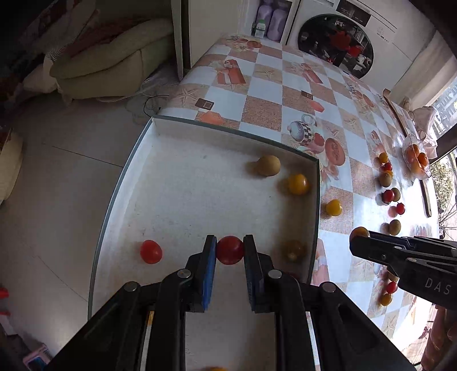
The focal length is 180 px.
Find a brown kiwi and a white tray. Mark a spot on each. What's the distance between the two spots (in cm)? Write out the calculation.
Brown kiwi: pixel (268, 165), depth: about 19.2 cm
White tray: pixel (171, 125), depth: about 19.3 cm
Offset in the image plane: about 12.4 cm
Depth offset = 19.3 - 19.2 = 0.1 cm
Distance = sqrt(offset in the image plane^2 + depth offset^2) = sqrt(12.4^2 + 0.1^2) = 12.4 cm
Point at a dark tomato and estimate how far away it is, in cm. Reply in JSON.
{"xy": [294, 250], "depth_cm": 16.8}
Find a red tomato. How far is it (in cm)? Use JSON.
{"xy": [230, 250], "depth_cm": 11.2}
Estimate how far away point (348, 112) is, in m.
0.288
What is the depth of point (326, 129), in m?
0.257
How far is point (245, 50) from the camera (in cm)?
32.2
